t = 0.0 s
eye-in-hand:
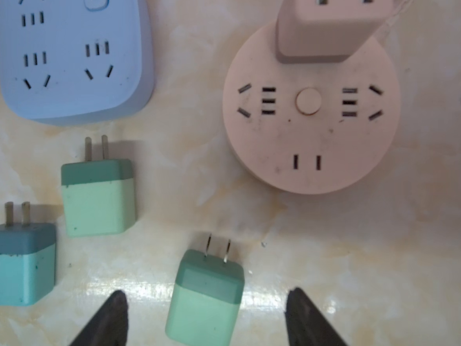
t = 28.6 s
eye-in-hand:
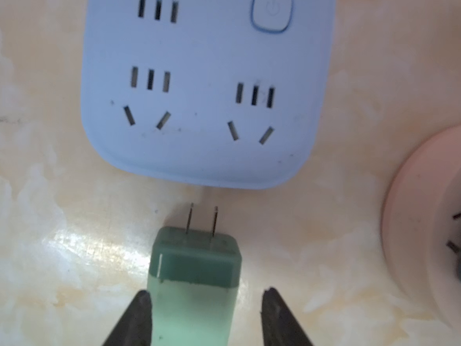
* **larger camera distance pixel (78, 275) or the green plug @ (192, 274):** pixel (78, 275)
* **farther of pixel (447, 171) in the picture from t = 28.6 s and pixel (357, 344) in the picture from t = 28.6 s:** pixel (357, 344) in the picture from t = 28.6 s
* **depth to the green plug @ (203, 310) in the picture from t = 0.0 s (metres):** 0.162
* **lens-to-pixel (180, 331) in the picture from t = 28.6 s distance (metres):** 0.120
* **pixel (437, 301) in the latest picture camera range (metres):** 0.130
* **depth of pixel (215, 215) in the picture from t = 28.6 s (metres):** 0.142
